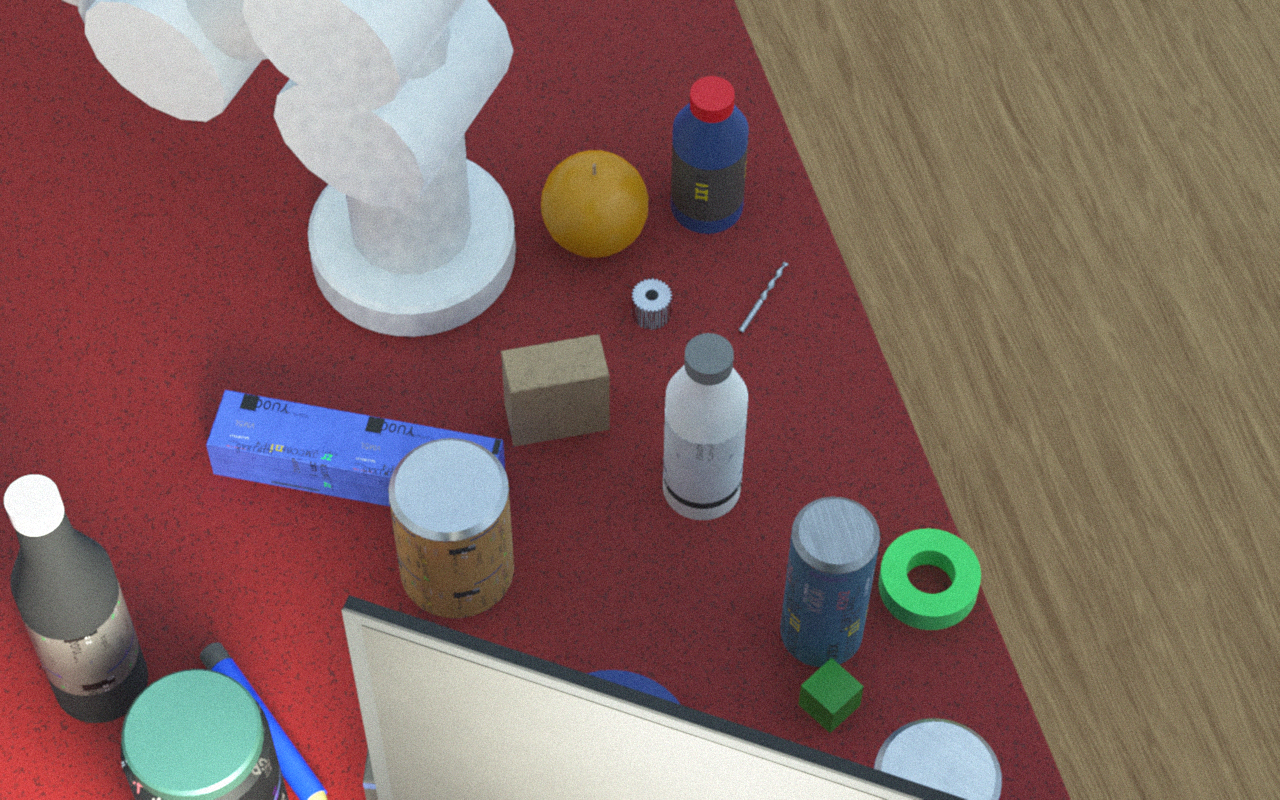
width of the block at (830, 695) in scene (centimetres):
3
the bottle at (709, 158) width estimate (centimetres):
5
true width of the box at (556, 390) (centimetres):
7
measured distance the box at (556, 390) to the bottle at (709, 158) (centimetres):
20
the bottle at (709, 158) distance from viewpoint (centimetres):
175
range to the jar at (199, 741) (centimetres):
146
